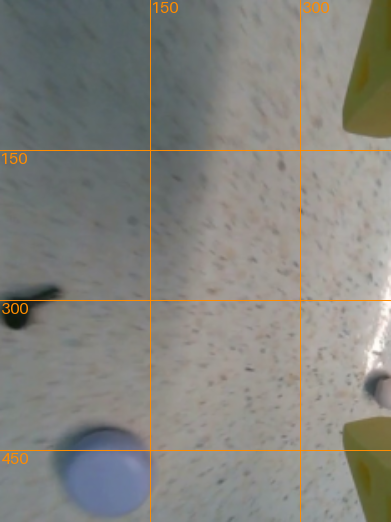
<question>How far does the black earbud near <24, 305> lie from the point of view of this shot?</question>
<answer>0.204 m</answer>
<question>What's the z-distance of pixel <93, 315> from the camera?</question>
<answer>0.212 m</answer>
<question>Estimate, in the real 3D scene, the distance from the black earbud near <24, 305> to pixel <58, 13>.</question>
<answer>0.131 m</answer>
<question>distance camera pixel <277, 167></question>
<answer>0.193 m</answer>
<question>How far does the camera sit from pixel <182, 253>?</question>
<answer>0.203 m</answer>
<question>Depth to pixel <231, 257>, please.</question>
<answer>0.202 m</answer>
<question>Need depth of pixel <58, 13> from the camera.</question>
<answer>0.183 m</answer>
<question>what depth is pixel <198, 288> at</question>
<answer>0.206 m</answer>
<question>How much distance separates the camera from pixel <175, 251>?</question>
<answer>0.203 m</answer>
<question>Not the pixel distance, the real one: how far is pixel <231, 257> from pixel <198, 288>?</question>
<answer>0.022 m</answer>
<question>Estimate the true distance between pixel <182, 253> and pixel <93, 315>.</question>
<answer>0.056 m</answer>
